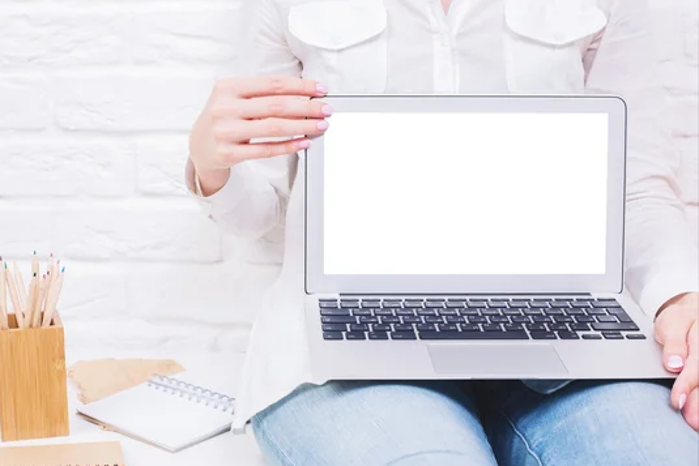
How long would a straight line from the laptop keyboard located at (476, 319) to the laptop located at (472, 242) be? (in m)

0.09 meters

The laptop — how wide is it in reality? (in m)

0.32 meters

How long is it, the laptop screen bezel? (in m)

0.32 meters

